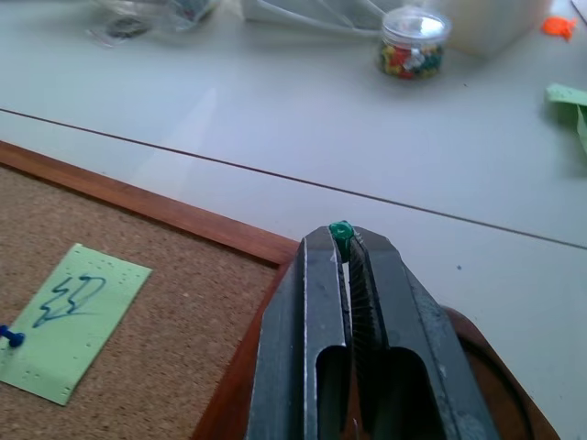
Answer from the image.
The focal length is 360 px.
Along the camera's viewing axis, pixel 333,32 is 39 cm out.
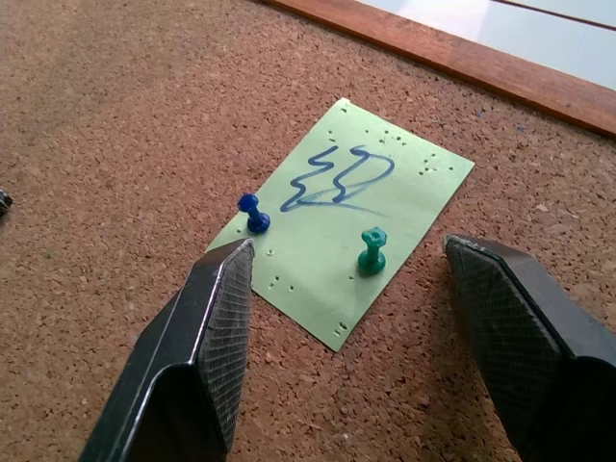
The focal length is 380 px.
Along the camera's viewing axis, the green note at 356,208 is 12 cm out.
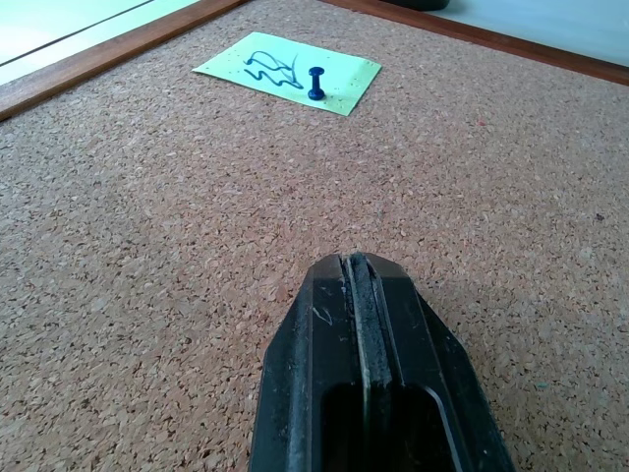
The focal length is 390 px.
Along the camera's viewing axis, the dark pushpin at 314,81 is 17 cm out.
